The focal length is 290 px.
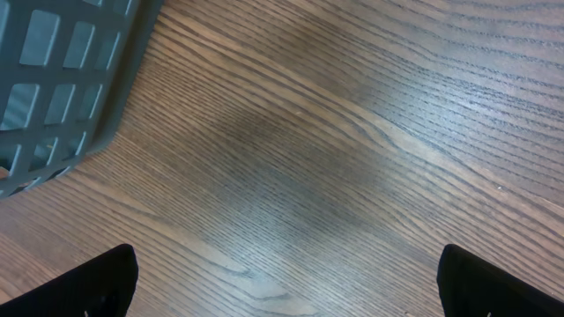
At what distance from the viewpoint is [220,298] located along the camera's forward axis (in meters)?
0.262

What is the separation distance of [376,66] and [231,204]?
0.509ft

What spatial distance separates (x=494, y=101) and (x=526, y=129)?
2.7 centimetres

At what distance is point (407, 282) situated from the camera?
0.221 metres

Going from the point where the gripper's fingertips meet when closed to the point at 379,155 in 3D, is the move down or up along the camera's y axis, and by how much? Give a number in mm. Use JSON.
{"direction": "up", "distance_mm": 37}

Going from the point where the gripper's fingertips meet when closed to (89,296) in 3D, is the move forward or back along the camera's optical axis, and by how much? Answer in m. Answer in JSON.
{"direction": "back", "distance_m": 0.022}

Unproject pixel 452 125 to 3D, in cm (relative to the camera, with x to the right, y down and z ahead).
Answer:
(11.5, -2.3, 19.4)

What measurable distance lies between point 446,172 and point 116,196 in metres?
0.279

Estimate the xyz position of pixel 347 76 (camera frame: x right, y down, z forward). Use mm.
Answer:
(45, -59, 202)

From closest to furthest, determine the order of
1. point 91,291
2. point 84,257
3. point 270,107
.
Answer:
1. point 91,291
2. point 270,107
3. point 84,257

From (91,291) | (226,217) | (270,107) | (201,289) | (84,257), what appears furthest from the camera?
(84,257)

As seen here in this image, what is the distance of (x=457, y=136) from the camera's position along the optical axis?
0.194 metres

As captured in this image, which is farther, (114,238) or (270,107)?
(114,238)

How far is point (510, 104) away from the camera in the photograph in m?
0.184

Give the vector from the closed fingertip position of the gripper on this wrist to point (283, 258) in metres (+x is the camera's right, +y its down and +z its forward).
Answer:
(0.001, 0.049, 0.145)

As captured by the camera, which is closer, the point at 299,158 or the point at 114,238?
the point at 299,158

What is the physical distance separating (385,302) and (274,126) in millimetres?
166

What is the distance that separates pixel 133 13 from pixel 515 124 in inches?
10.23

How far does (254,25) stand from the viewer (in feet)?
0.687

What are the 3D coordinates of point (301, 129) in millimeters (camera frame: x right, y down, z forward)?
(14, -22, 216)

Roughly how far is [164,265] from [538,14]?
34.1 centimetres

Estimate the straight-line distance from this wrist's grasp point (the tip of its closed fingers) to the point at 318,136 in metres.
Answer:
0.132

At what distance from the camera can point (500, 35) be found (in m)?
0.178

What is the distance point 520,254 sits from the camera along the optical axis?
20.0 centimetres

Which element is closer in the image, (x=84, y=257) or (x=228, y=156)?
(x=228, y=156)

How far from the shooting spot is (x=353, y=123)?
8.16 inches

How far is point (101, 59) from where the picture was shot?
180mm
